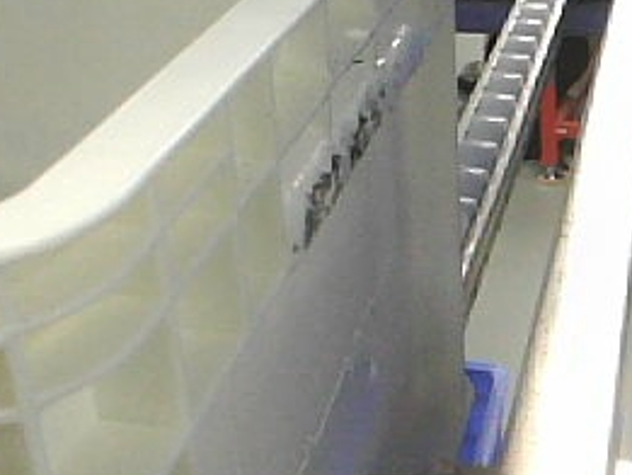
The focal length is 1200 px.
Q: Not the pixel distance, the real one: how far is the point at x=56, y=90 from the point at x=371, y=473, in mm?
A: 201 mm
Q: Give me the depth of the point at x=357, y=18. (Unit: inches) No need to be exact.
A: 10 in
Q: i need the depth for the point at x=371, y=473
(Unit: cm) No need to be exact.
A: 33 cm
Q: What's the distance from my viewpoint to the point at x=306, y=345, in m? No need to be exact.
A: 0.27 m
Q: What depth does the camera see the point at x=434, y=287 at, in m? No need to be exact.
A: 0.40 m
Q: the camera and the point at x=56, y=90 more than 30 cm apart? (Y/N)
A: Y
